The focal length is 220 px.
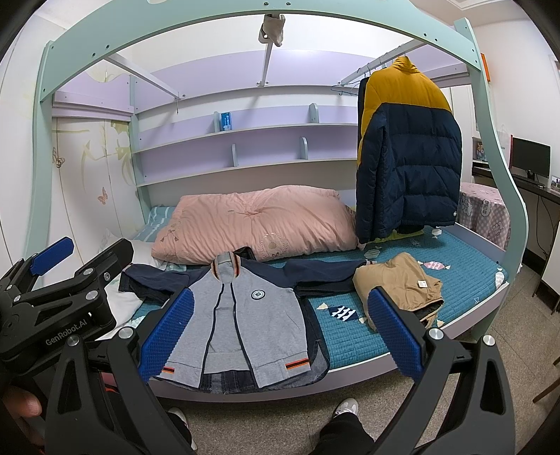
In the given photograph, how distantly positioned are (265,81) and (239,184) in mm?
724

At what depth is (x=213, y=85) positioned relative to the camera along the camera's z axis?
1.16 m

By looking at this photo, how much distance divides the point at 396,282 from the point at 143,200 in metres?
1.56

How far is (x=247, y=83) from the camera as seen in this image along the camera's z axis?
3.890 feet

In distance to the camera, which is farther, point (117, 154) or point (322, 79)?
point (322, 79)

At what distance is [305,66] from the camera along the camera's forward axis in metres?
1.18

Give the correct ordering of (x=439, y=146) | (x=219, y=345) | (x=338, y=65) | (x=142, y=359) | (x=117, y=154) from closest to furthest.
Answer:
(x=142, y=359) → (x=219, y=345) → (x=439, y=146) → (x=117, y=154) → (x=338, y=65)

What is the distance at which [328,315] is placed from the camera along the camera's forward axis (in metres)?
0.62

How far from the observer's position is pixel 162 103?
1.14m

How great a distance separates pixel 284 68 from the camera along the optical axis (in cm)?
117.3

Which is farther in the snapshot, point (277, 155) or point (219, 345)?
point (277, 155)

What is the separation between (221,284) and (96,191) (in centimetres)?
84.0

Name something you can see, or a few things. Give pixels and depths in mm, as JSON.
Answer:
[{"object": "navy-and-yellow puffer jacket", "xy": [410, 153], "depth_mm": 723}, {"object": "tan garment", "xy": [399, 280], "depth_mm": 586}, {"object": "pink duvet", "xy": [251, 223], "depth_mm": 944}]

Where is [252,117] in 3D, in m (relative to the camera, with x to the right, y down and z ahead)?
(-0.178, -0.717, 1.286)

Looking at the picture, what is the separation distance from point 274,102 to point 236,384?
4.902 ft

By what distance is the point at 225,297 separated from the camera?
726 mm

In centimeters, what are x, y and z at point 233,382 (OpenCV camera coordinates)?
(-11.6, 38.6, 43.3)

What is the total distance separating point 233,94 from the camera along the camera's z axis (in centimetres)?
122.6
